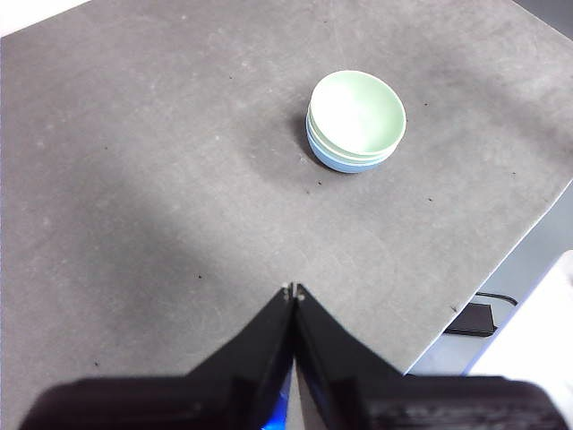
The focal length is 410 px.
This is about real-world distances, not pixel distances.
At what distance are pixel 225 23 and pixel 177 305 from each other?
1.704ft

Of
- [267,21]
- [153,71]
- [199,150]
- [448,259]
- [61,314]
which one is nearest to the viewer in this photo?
[61,314]

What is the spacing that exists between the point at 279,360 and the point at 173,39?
72.5cm

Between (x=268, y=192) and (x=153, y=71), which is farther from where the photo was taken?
(x=153, y=71)

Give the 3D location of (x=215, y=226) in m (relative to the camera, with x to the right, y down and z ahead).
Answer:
(-0.106, 0.015, 0.552)

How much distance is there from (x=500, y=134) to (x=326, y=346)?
0.71 metres

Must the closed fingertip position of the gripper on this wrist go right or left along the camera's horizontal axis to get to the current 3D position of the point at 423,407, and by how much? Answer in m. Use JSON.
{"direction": "right", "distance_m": 0.017}

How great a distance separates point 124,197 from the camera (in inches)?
21.99

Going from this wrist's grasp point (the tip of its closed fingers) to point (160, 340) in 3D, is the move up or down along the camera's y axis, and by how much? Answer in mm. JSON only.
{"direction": "down", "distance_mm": 120}

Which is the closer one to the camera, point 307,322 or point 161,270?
point 307,322

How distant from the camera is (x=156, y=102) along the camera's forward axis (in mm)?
641

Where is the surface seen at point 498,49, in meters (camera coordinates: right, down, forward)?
(0.397, -0.321, 0.791)

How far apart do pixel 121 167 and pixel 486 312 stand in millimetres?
1226

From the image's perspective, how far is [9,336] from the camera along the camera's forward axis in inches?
18.27

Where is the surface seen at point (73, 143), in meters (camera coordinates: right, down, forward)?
(-0.316, -0.103, 0.589)

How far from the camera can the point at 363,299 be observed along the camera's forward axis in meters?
0.53

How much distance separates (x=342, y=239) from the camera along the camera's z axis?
565 mm

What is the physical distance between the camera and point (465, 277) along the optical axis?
557mm

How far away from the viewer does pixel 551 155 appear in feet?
2.23

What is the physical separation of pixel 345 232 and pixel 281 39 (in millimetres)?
394

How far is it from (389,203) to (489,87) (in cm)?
33.3

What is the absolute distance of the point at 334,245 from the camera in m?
0.56

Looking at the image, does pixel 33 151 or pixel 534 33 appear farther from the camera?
pixel 534 33

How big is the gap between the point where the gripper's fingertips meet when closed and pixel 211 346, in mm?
381

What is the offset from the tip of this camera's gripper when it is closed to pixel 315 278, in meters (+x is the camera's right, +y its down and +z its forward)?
(0.030, 0.056, 0.401)

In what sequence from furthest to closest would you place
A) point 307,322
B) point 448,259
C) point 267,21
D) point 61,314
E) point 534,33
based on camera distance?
point 534,33, point 267,21, point 448,259, point 61,314, point 307,322

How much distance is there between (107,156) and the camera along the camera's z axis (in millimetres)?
586
